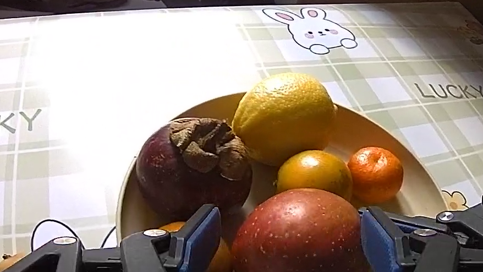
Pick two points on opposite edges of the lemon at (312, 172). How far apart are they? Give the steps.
Actual size ≈ 4.0 cm
Opposite edges: (279, 169), (351, 177)
Size in the image = √((351 − 279)² + (177 − 169)²) = 72 px
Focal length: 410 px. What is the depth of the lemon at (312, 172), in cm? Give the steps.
Distance = focal length × actual size / size in the image = 410 × 4.0 / 72 = 22.8 cm
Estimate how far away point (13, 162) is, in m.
0.218
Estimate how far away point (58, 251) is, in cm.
8.5
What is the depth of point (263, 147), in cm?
23.8
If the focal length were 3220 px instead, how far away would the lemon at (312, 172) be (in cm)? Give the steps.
Distance = focal length × actual size / size in the image = 3220 × 4.0 / 72 = 178.9 cm
